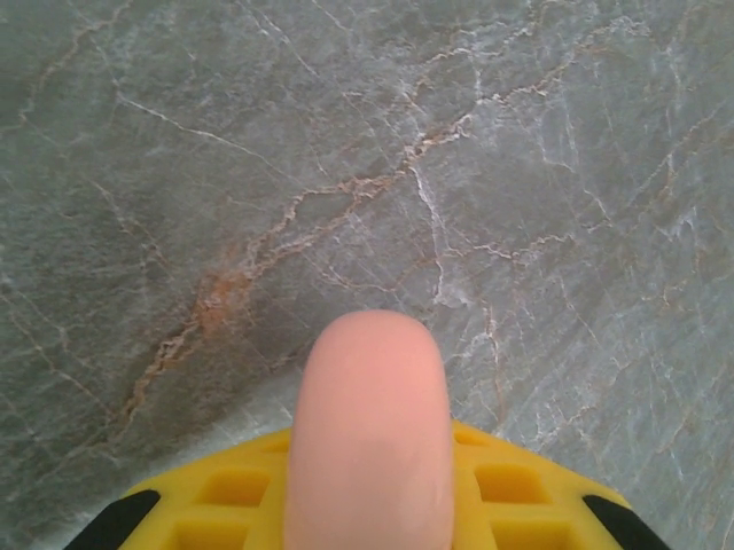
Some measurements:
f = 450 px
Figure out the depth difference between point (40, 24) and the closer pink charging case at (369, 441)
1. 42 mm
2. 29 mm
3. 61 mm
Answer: 2
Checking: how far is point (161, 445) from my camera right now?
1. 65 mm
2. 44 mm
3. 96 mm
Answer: 3
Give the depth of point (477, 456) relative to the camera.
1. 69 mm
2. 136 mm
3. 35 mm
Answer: 1
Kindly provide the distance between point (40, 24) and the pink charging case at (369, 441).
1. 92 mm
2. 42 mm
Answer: 1
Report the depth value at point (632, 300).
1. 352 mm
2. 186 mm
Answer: 2
